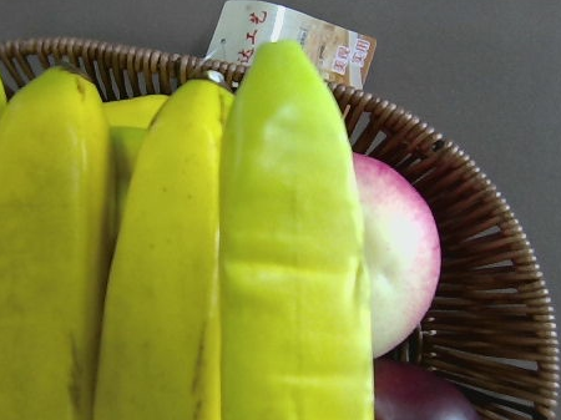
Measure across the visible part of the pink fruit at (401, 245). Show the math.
Actual span: about 5.8 cm
Endpoints: (393, 168), (410, 333)
Span in the image = sqrt((410 - 393)^2 + (333 - 168)^2) = 166 px
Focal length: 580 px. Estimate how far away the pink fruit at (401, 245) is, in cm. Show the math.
Distance from the camera = focal length * actual span / span in the image = 580 * 5.8 / 166 = 20.3 cm
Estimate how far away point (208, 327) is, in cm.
16.1
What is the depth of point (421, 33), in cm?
25.9
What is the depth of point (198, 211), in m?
0.163
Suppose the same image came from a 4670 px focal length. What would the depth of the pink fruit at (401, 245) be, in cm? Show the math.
Distance from the camera = focal length * actual span / span in the image = 4670 * 5.8 / 166 = 163.2 cm
